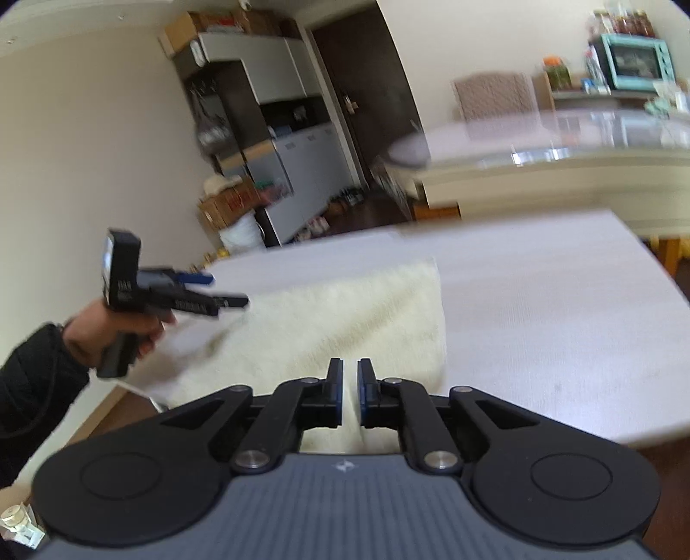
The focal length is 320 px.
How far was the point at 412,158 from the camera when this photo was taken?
1.787 ft

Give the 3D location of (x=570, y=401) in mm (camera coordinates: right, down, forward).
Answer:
(149, 72, 165)

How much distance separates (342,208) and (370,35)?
6.574 ft

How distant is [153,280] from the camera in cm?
32.7

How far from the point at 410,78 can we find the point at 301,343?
1866mm

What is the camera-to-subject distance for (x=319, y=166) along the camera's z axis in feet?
9.664

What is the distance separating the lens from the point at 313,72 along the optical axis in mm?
2922

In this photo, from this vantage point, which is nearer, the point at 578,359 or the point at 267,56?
the point at 578,359

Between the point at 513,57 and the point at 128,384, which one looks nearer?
the point at 128,384

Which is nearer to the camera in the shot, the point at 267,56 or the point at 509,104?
the point at 509,104

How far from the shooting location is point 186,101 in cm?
195.7

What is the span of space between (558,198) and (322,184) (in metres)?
2.793

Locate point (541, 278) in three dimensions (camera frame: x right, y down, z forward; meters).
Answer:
(0.199, -0.015, 0.283)

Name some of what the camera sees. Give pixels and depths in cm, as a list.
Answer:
- towel [345, 319]: 32.6 cm
- white table [561, 328]: 22.1 cm

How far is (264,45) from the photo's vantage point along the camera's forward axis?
222.4cm

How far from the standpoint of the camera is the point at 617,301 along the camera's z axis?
0.211 metres

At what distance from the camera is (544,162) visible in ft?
1.219

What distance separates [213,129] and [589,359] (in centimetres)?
259.2
